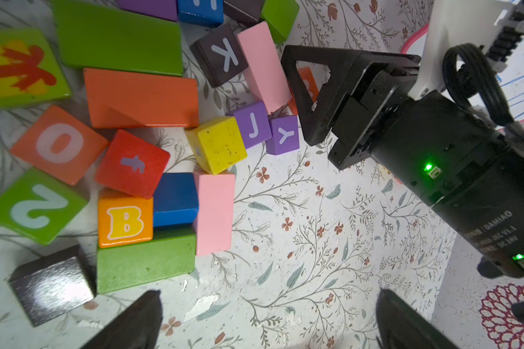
[request] Would the long pink block near (264,75) go between two walls 6 cm apart?
[reply] Yes
[request] Depth comparison between the long pink block near (264,75) and the yellow block near (214,139): which is farther?
[reply] long pink block
[request] How far into the scene is the green bar near (160,258), counting from the camera, in cm? A rough figure will do.
[reply] 16
